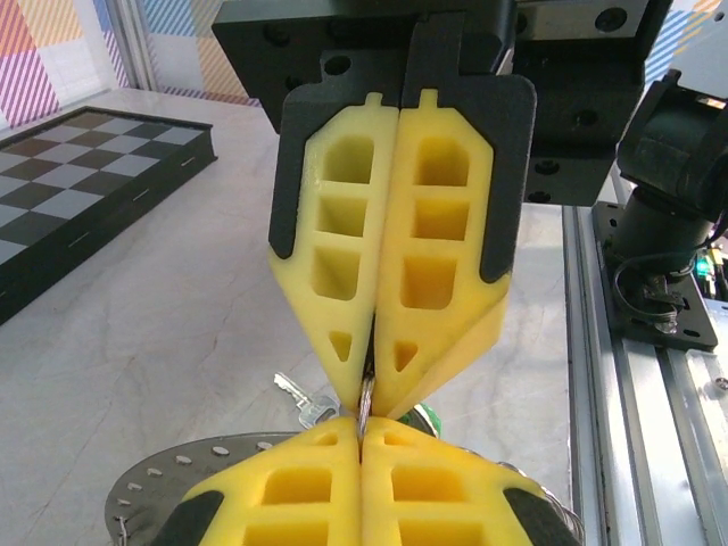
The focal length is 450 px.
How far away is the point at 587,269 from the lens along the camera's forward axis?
0.392m

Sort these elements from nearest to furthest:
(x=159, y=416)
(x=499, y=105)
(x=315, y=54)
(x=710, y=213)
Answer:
(x=499, y=105)
(x=315, y=54)
(x=159, y=416)
(x=710, y=213)

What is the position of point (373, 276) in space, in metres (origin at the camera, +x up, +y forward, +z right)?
(0.000, 0.088, 0.003)

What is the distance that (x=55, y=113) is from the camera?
669 mm

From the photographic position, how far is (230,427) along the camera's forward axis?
260 mm

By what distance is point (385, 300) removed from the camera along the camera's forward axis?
0.087 m

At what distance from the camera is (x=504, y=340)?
322 millimetres

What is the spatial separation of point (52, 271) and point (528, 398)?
0.362 metres

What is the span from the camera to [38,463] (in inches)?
9.40

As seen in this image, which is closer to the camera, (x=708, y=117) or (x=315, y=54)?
(x=315, y=54)

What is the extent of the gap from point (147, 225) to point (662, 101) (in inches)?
17.04

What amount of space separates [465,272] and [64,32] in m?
0.825

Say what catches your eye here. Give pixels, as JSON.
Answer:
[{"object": "keyring", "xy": [366, 400]}]

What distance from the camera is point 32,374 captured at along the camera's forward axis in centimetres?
28.4

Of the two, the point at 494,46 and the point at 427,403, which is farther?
the point at 427,403

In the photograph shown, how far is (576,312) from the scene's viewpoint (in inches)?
13.83

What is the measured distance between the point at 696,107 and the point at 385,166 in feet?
1.020

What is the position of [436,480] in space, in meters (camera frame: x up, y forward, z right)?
(-0.034, 0.073, 0.013)
